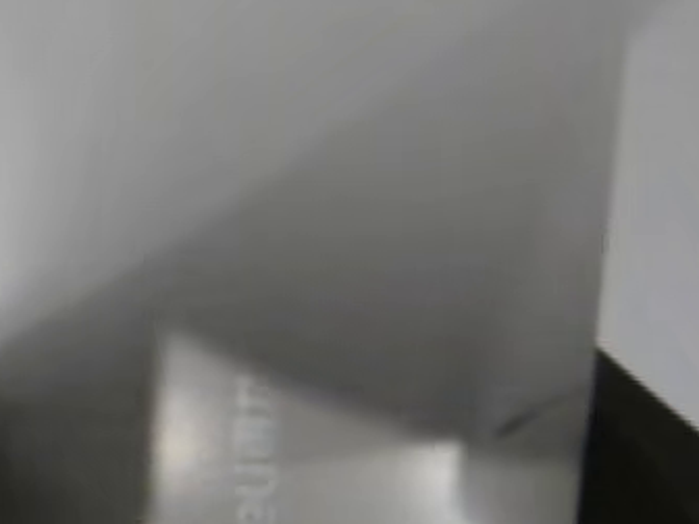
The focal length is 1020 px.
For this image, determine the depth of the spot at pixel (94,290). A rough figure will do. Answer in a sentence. The camera is 10 centimetres from the spot at pixel (94,290).
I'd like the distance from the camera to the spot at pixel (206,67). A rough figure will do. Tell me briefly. Roughly 9 centimetres.
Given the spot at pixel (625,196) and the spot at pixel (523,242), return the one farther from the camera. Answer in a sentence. That's the spot at pixel (625,196).
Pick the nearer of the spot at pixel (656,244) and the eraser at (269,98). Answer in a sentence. That's the eraser at (269,98).
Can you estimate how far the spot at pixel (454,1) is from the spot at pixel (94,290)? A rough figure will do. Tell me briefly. 4 centimetres or so.
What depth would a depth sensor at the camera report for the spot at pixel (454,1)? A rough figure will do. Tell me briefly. Roughly 9 centimetres from the viewpoint.
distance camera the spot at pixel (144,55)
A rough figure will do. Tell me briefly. Close to 9 centimetres.
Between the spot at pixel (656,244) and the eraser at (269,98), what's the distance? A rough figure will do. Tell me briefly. Approximately 16 centimetres.
